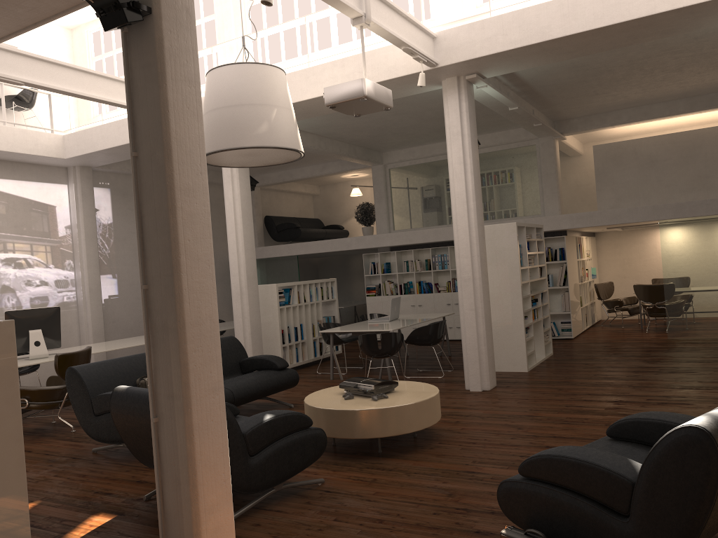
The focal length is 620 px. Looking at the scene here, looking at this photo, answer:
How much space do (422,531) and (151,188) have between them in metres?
3.30

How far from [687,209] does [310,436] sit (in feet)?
35.3

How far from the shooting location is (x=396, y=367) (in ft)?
42.0

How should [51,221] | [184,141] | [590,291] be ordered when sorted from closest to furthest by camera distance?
1. [184,141]
2. [51,221]
3. [590,291]

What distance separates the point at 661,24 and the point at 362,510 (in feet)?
23.8

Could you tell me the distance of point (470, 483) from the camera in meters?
5.81

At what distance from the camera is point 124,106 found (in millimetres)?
10124

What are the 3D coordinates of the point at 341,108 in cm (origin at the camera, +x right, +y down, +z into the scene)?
(-21, -190, 739)

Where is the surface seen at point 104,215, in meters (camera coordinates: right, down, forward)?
(-6.34, -1.34, 15.51)

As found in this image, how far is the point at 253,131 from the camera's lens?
24.8ft

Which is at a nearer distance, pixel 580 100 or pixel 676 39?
pixel 676 39

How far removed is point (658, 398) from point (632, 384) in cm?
100

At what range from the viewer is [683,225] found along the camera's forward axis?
13.6 m

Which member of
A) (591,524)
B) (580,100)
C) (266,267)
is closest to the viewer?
(591,524)

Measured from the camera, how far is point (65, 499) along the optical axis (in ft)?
20.4

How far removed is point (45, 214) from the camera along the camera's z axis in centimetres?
1412

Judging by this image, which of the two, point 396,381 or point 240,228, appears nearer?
point 396,381

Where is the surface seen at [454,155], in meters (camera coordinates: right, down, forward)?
(1.52, -1.80, 9.88)

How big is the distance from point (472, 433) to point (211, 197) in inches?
531

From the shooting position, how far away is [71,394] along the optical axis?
7.85 metres

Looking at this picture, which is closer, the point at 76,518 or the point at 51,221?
the point at 76,518

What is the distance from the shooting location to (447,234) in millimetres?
15862

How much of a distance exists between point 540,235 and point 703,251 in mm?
3822
